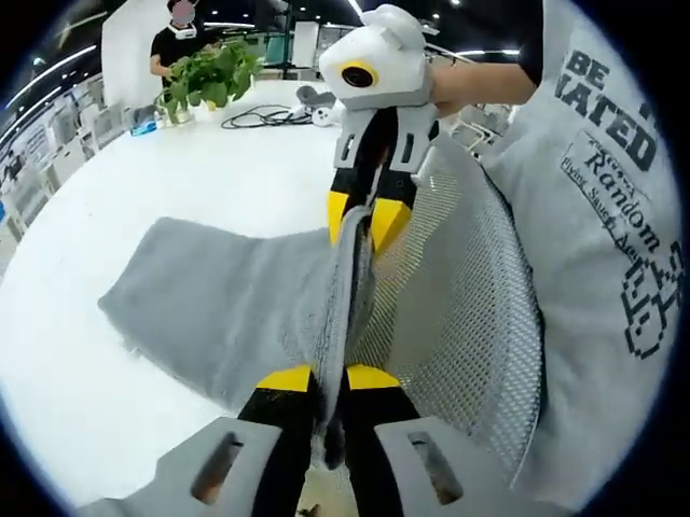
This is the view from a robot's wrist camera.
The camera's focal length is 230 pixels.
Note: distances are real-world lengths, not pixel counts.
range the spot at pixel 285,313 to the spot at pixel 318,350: 133 mm
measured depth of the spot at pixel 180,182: 361 mm
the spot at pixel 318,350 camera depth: 104 mm
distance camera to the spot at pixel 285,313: 229 mm
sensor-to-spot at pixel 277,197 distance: 357 mm
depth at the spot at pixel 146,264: 240 mm
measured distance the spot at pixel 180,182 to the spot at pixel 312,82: 1478 mm
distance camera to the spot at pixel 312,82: 1279 mm
